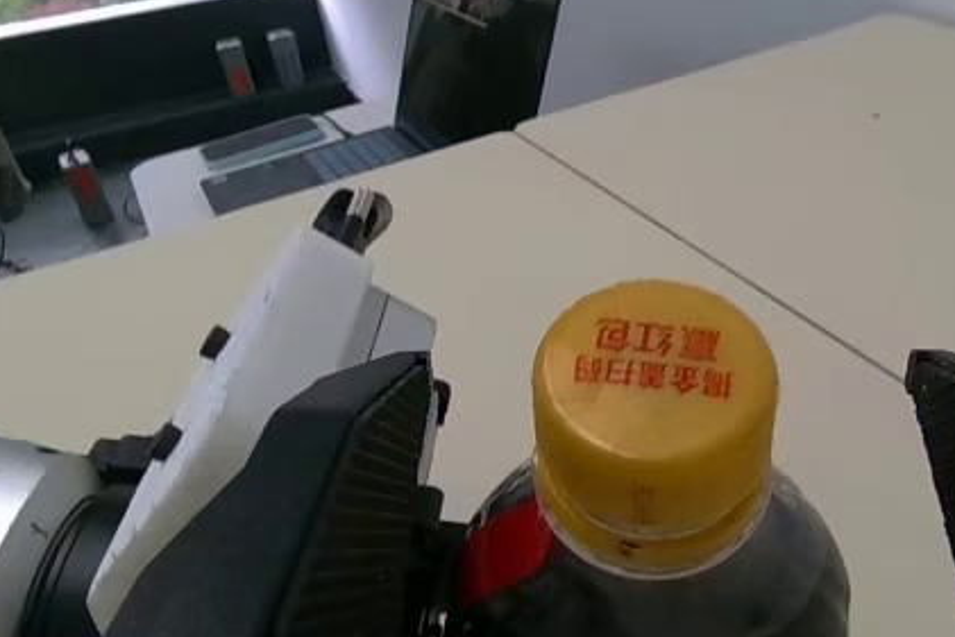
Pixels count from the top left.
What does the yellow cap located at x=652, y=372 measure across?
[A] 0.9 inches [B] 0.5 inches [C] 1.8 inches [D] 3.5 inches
[A] 0.9 inches
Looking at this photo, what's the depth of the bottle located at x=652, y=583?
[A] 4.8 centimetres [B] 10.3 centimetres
[B] 10.3 centimetres
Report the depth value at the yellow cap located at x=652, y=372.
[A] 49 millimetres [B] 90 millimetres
[B] 90 millimetres
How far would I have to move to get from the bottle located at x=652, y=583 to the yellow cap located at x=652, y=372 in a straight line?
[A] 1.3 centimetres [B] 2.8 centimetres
[B] 2.8 centimetres
